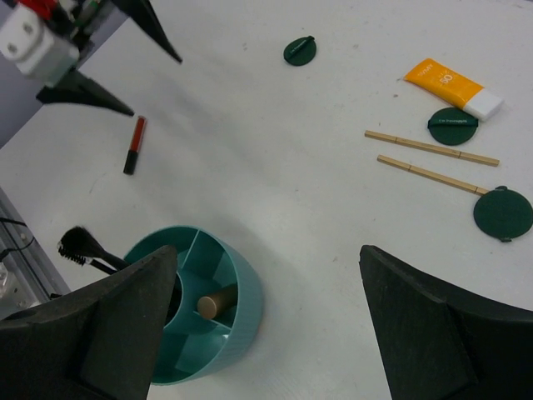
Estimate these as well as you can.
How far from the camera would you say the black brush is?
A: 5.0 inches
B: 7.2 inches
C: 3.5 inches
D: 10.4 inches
D: 10.4 inches
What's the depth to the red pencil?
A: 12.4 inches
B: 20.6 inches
B: 20.6 inches
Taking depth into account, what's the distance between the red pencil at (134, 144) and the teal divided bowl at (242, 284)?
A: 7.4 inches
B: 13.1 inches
B: 13.1 inches
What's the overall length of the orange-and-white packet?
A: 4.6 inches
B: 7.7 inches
A: 4.6 inches
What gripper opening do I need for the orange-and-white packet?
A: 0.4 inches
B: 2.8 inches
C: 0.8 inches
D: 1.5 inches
D: 1.5 inches
